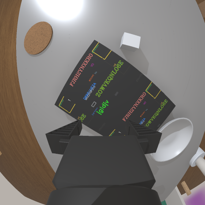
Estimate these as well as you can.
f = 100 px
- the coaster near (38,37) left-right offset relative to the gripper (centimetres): left: 15.3
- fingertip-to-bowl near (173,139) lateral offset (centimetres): right: 20.9
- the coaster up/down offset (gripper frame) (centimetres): up: 17.3
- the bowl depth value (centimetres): 23.8
